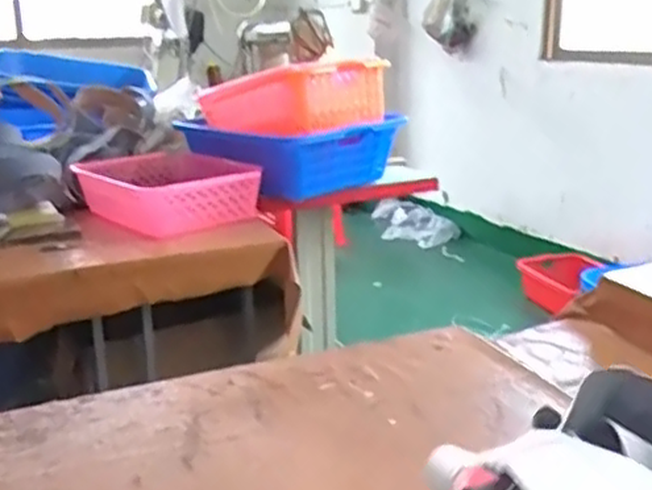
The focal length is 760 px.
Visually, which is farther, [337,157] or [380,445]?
[337,157]

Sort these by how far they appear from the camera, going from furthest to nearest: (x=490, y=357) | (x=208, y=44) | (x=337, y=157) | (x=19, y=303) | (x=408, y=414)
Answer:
1. (x=208, y=44)
2. (x=337, y=157)
3. (x=19, y=303)
4. (x=490, y=357)
5. (x=408, y=414)

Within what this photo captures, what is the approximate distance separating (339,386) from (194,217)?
0.719m

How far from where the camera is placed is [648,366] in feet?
3.484

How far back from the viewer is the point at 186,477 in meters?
0.774

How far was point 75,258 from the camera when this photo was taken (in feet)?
4.888

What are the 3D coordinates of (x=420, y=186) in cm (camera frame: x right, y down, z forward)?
(22.6, -13.9, 180.9)

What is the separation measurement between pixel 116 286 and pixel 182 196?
0.779ft

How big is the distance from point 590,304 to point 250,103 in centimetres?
88.4

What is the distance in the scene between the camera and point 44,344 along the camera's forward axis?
155.3 centimetres

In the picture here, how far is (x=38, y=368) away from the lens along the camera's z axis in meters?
1.591

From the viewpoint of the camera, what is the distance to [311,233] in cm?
193.0

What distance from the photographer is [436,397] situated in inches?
36.47

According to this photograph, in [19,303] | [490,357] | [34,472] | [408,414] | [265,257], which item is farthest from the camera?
[265,257]

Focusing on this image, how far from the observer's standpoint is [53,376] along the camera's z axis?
5.282 feet

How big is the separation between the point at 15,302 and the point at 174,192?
0.372m

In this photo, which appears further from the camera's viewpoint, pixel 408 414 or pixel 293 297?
pixel 293 297

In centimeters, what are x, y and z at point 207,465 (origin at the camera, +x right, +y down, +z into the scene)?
(-12.3, 22.9, 79.1)

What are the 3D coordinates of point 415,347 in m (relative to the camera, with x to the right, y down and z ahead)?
(0.123, 0.140, 1.041)

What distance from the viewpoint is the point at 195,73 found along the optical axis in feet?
8.158

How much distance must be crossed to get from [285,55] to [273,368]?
1.340 m

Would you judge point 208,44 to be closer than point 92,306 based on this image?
No

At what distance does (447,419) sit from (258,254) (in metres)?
0.720
